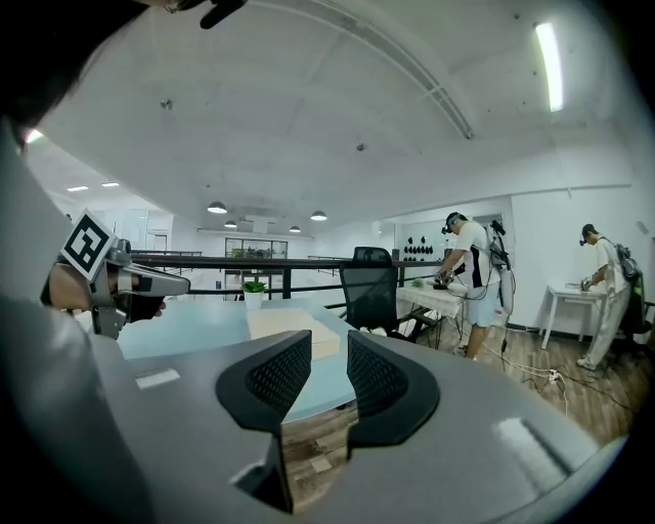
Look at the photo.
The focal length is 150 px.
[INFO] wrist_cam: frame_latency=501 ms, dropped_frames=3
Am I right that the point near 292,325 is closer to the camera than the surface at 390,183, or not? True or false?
True
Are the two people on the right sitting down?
No, they're standing.
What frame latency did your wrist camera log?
The logged frame latency was 501 ms.
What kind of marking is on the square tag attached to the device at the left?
It has a black-and-white, blocky pattern like a fiducial marker.
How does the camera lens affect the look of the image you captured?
Wide fisheye distortion with dark corners.
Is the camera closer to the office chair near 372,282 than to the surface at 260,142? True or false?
True
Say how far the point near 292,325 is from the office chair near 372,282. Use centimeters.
Around 84 cm
